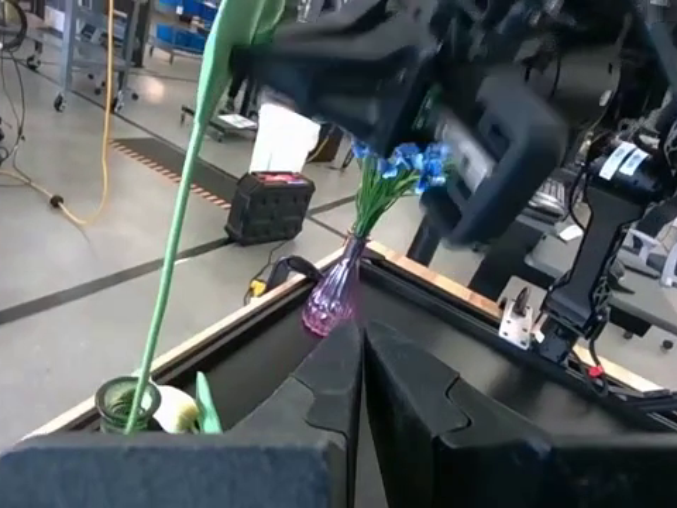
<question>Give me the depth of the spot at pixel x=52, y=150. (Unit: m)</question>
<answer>2.90 m.</answer>
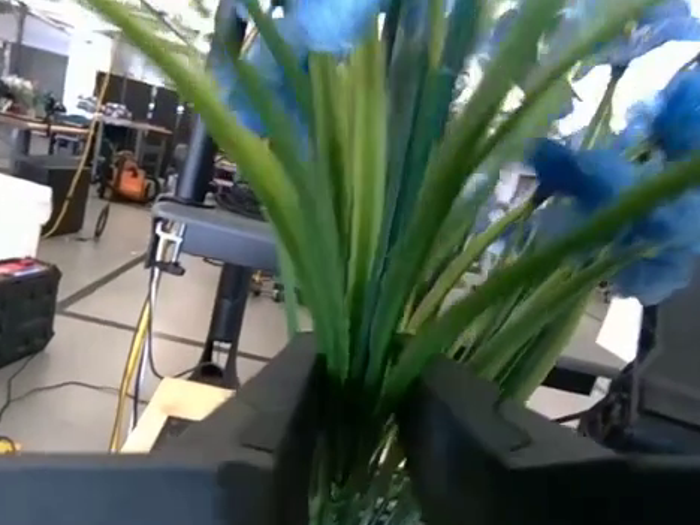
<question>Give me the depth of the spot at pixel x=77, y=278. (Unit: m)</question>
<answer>2.92 m.</answer>
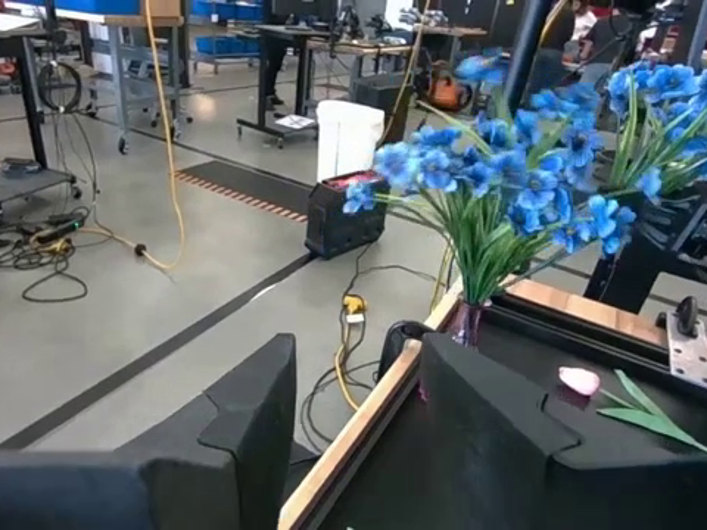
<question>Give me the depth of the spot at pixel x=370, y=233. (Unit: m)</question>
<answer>2.79 m.</answer>
